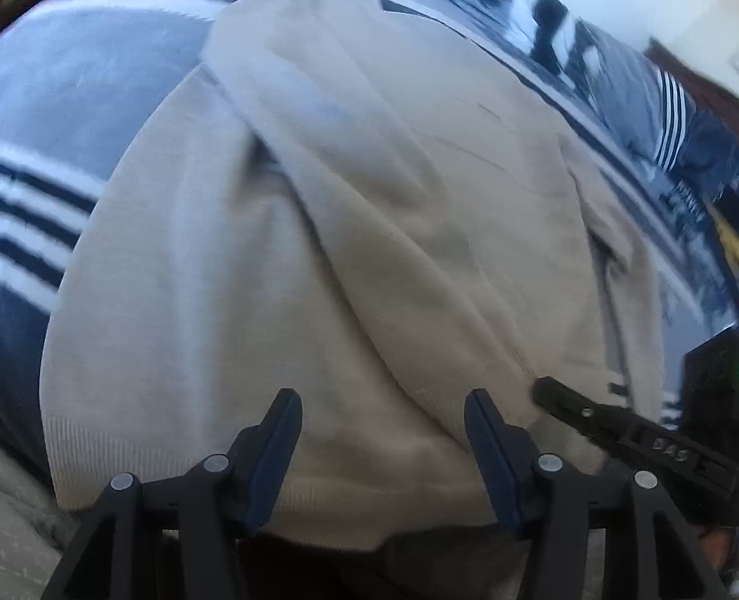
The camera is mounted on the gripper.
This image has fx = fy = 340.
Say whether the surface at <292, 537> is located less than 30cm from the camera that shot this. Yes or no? yes
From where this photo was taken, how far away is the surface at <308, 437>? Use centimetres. roughly 15.0cm
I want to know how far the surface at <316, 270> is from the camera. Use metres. roughly 0.176m
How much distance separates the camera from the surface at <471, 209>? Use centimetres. roughly 24.7cm
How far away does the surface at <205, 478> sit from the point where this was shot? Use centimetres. roughly 6.9cm
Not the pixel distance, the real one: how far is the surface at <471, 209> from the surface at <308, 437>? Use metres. roughly 0.196m
